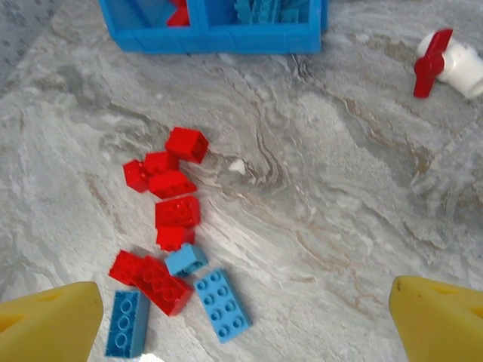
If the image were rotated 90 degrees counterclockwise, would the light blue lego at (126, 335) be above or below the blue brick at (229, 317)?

Below.

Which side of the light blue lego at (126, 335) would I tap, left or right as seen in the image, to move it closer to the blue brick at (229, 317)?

Left.

